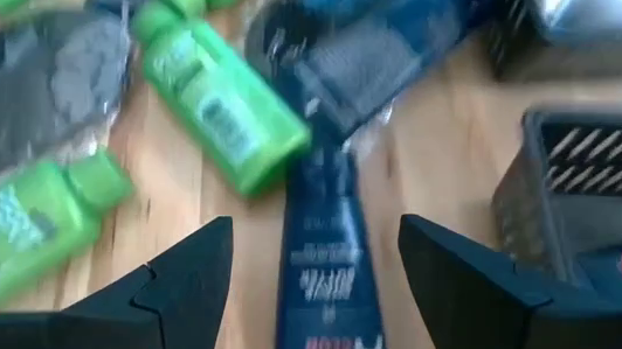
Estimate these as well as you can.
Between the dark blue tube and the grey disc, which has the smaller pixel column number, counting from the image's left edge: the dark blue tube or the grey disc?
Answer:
the grey disc
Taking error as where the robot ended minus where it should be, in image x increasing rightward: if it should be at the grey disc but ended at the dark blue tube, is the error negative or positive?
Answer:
positive
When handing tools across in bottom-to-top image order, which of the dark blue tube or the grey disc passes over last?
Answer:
the grey disc
